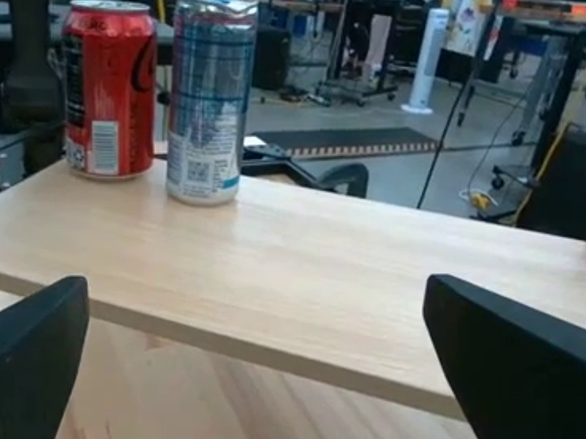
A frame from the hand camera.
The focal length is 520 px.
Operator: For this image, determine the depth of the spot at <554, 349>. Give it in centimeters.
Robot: 8
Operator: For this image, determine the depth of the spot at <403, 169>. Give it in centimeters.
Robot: 328
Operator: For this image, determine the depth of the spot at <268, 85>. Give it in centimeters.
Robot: 468
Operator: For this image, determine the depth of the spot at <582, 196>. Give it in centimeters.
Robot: 230
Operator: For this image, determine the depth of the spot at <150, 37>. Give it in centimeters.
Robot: 34
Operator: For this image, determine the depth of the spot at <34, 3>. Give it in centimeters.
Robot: 53
